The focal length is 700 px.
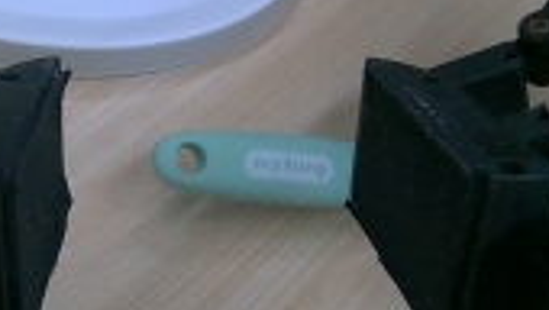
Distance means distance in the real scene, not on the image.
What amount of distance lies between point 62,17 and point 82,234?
6.2 centimetres

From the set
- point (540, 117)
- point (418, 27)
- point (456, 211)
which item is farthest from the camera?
point (418, 27)

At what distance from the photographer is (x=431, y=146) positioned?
0.09m

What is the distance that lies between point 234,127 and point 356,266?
5.1 centimetres

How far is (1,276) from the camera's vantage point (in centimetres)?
7.6

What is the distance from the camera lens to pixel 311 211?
0.647ft

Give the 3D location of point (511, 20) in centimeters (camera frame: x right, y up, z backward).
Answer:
(9.1, 5.3, -28.9)

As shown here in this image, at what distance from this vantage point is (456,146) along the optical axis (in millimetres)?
86

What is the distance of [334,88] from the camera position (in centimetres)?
22.8

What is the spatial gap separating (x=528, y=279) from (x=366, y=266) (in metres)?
0.11

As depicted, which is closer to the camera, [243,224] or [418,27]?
[243,224]

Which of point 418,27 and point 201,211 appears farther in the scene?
point 418,27

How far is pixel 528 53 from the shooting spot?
0.604 ft

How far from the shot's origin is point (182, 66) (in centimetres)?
20.7

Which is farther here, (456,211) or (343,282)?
(343,282)

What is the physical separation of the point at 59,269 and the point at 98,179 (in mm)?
27

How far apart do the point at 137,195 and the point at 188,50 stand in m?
0.05

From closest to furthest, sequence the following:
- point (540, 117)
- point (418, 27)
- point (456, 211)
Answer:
point (456, 211) → point (540, 117) → point (418, 27)

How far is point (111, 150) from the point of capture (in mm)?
182

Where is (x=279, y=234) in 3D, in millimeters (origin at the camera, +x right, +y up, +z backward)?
(1, -21, -189)

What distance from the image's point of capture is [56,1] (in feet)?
0.62

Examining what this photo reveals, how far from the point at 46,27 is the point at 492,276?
139mm

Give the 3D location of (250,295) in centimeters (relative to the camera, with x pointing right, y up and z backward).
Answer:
(-0.7, -3.4, -17.5)
